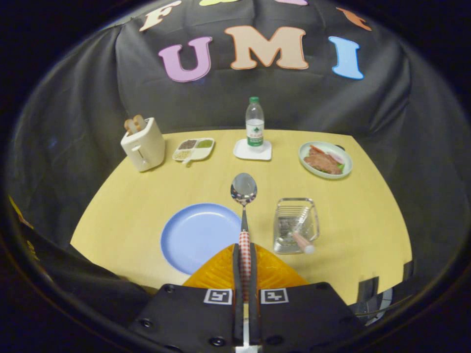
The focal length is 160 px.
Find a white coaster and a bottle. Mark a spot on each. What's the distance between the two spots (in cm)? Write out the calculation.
White coaster: at (248, 152), depth: about 58.7 cm
Bottle: at (254, 116), depth: about 48.1 cm
Gap in the image plane: about 11.9 cm
Depth gap = 58.7 - 48.1 = 10.6 cm
Total distance = sqrt(gap in the image plane^2 + depth gap^2) = sqrt(11.9^2 + 10.6^2) = 15.9 cm
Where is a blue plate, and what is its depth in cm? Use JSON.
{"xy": [202, 228], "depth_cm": 36.7}
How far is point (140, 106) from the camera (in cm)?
72.2
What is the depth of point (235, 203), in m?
0.43
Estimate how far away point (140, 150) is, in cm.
47.5
